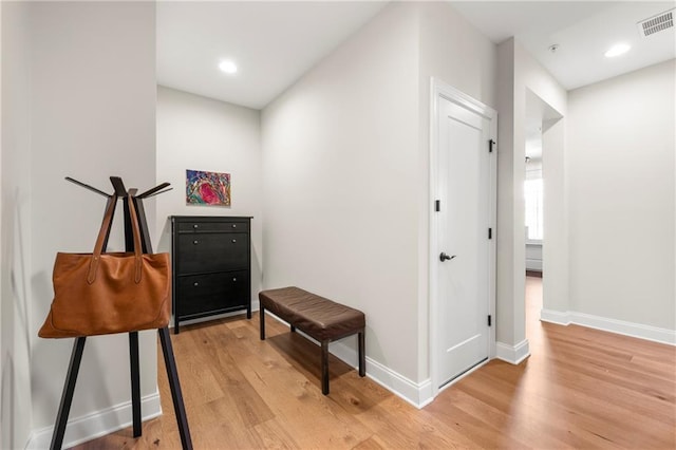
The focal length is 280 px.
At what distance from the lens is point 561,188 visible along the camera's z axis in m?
3.32

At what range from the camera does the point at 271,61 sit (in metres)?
2.75

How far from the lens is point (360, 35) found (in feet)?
7.41

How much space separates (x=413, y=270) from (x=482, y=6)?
196 cm

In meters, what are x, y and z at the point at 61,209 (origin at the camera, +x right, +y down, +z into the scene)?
(-1.44, -0.08, 1.47)

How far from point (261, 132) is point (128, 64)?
2292 millimetres

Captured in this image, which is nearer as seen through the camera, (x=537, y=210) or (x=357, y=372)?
(x=357, y=372)

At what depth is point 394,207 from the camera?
6.50 ft

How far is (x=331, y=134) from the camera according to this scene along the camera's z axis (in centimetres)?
262

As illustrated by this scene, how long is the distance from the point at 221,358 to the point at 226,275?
105 centimetres

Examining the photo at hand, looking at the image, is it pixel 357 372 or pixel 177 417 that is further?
pixel 357 372

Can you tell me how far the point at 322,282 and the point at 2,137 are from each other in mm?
2185

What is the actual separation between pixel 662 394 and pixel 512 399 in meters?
1.06

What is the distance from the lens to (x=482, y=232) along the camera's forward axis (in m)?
2.37

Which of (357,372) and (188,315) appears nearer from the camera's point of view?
(357,372)

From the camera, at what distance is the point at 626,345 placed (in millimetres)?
2701

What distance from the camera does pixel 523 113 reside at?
251cm

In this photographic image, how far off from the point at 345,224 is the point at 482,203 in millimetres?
1150

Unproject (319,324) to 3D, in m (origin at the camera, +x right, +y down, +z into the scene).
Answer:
(-0.13, 0.70, 1.98)

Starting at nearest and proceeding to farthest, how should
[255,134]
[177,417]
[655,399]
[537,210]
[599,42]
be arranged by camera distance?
[177,417]
[655,399]
[599,42]
[255,134]
[537,210]

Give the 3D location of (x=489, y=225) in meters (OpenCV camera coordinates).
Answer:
(1.31, 0.00, 2.44)

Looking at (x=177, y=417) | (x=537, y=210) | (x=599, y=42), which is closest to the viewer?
(x=177, y=417)

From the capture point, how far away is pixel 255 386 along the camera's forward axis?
202 centimetres
